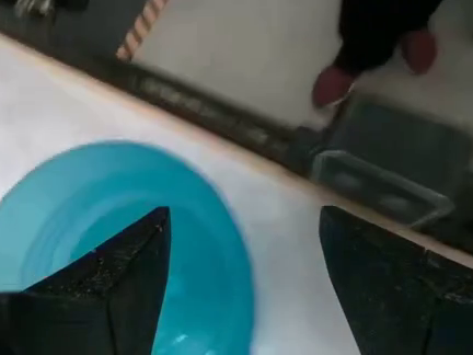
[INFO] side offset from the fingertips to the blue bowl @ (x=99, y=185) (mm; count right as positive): -75
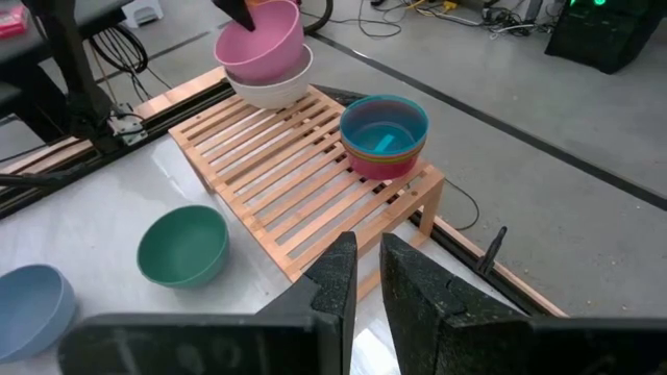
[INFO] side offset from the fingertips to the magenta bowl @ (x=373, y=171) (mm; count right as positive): 38
